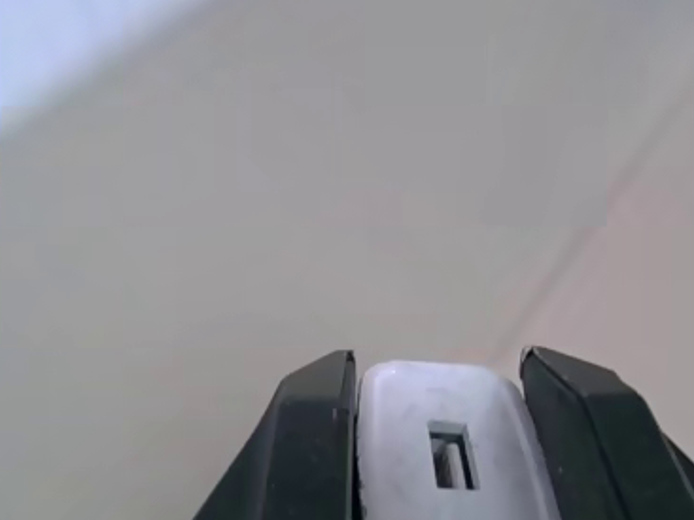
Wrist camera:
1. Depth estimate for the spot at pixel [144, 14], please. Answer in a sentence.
The camera depth at the spot at pixel [144, 14] is 23.1 inches.
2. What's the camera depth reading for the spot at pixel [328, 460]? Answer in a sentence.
The distance between the lens and the spot at pixel [328, 460] is 2.7 inches.
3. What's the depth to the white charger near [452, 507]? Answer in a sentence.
Relative to the camera, the white charger near [452, 507] sits at a depth of 2.9 inches.
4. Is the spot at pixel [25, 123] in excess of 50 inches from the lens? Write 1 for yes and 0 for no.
0
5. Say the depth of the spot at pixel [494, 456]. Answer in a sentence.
The photo places the spot at pixel [494, 456] at a depth of 3.1 inches.
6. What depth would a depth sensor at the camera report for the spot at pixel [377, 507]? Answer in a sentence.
The spot at pixel [377, 507] is at a depth of 2.8 inches.
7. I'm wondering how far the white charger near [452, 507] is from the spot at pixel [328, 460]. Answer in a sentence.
The estimated distance from the white charger near [452, 507] to the spot at pixel [328, 460] is 0.6 inches.
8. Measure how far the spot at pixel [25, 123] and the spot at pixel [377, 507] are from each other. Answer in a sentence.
Measured in 3D, the distance from the spot at pixel [25, 123] to the spot at pixel [377, 507] is 20.7 inches.
